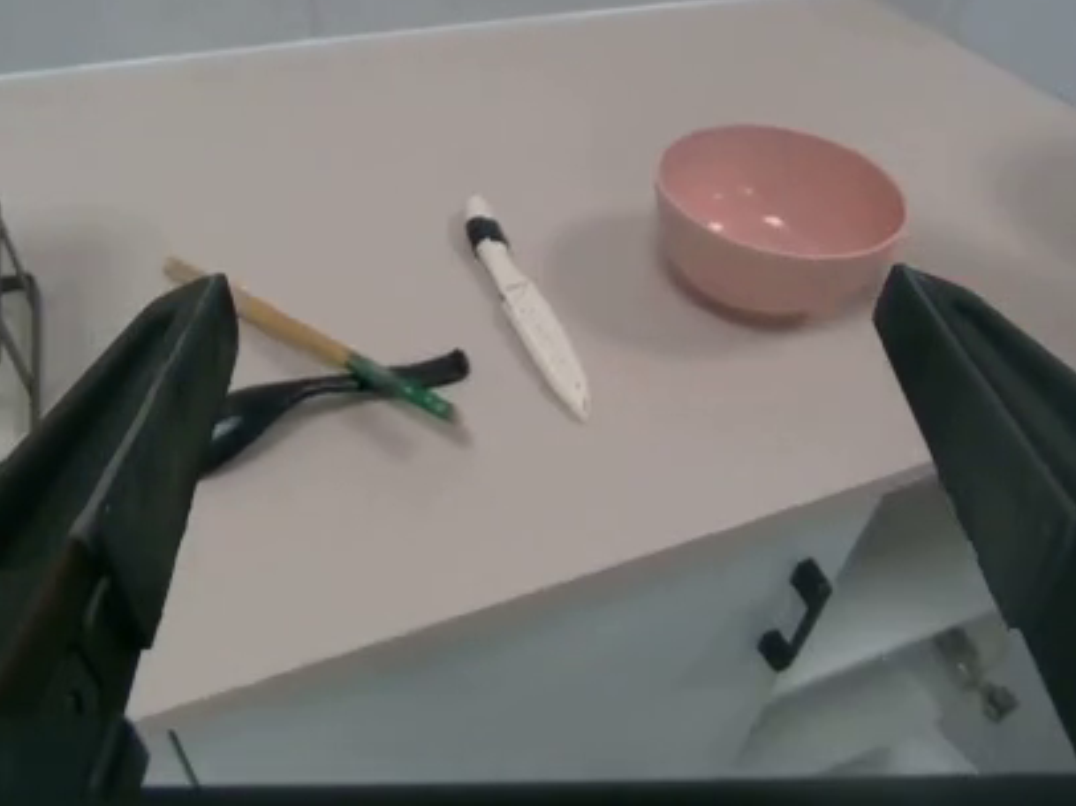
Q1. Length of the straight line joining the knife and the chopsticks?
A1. From the knife to the chopsticks it is 14.1 centimetres.

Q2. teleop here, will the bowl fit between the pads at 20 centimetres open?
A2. yes

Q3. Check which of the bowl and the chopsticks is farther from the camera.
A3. Ranking the bowl and the chopsticks by depth, the farther comes out as the bowl.

